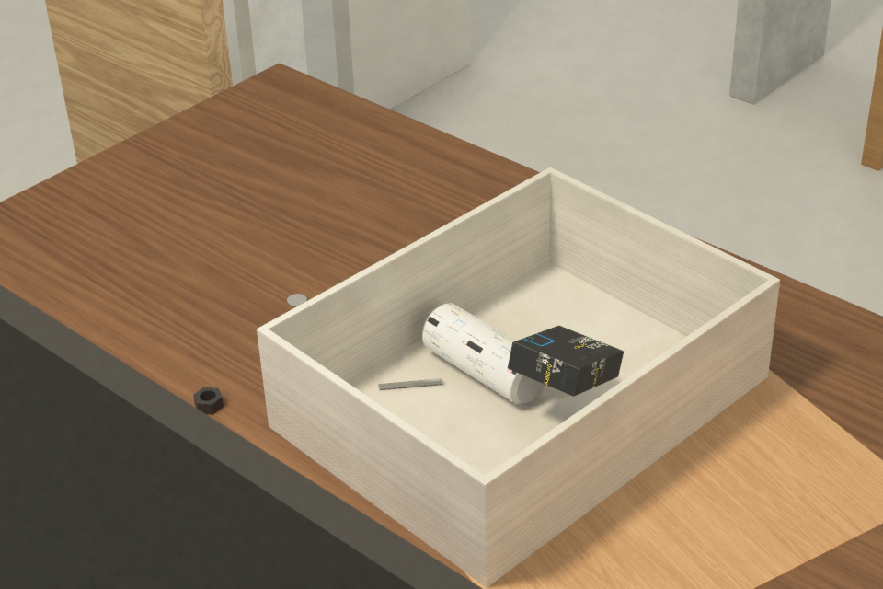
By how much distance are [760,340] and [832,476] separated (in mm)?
152

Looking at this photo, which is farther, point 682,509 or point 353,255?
point 353,255

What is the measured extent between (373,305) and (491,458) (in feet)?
0.652

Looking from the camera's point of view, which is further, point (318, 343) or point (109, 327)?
point (109, 327)

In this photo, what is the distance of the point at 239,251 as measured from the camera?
1.726 metres

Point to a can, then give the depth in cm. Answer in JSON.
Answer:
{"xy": [477, 352], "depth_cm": 148.6}

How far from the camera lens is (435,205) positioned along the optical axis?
5.884 ft

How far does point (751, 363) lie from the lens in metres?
1.478

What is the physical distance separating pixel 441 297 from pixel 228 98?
1.950ft

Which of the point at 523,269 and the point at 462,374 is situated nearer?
the point at 462,374

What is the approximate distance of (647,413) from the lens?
4.494 ft

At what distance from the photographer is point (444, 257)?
154.8 cm

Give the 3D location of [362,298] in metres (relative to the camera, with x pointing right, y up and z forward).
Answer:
(-0.077, -0.004, 1.483)

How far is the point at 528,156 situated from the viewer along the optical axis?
3124 mm

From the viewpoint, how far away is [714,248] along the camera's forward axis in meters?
1.491

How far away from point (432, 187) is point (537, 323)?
0.304m

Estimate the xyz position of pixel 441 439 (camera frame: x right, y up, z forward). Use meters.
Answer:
(0.000, -0.139, 1.449)

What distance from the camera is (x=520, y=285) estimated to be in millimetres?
1650
